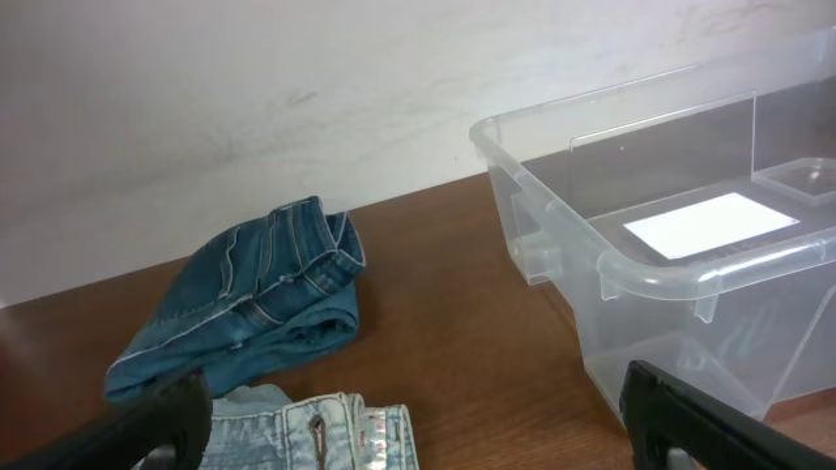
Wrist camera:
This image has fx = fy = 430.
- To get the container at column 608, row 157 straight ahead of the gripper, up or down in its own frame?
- Down
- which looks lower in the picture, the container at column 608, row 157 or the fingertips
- The fingertips
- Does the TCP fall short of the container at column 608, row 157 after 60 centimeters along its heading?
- No
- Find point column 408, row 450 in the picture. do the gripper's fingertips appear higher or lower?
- Higher
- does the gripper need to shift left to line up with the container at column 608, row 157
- No
